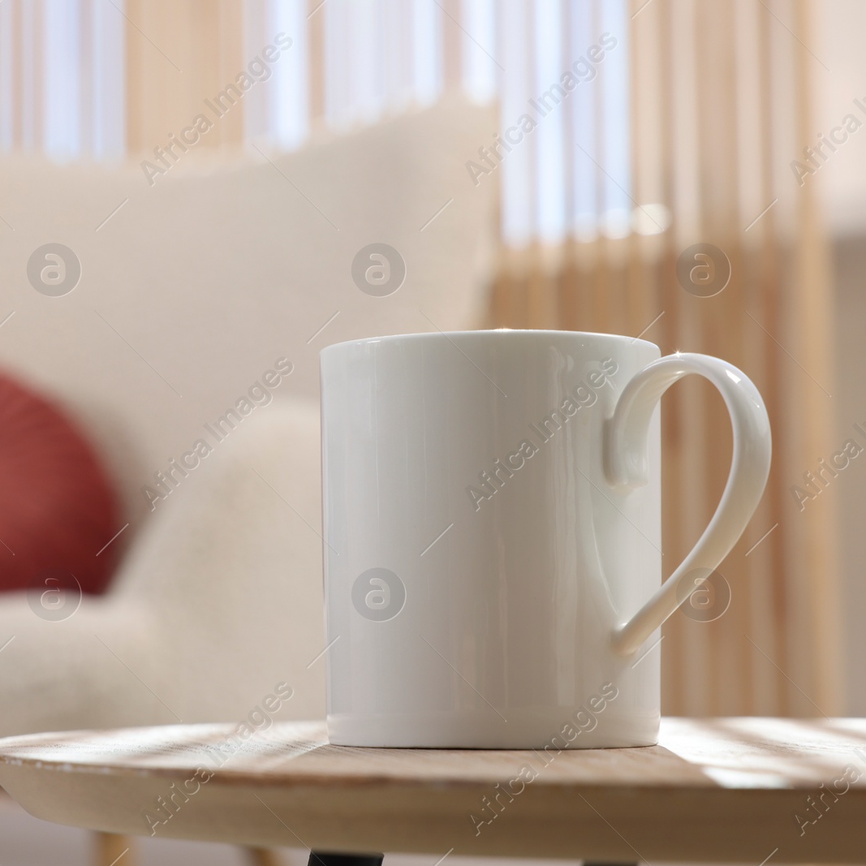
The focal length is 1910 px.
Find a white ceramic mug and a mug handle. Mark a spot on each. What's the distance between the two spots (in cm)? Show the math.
White ceramic mug: pixel (508, 534), depth: about 44.9 cm
Mug handle: pixel (736, 484), depth: about 43.7 cm
Offset in the image plane: about 5.2 cm
Depth offset = 44.9 - 43.7 = 1.2 cm
Distance = sqrt(offset in the image plane^2 + depth offset^2) = sqrt(5.2^2 + 1.2^2) = 5.3 cm
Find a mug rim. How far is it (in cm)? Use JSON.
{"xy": [495, 335], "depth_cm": 45.7}
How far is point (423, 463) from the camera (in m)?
0.46
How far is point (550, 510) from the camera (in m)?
0.45
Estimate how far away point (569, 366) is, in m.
0.46
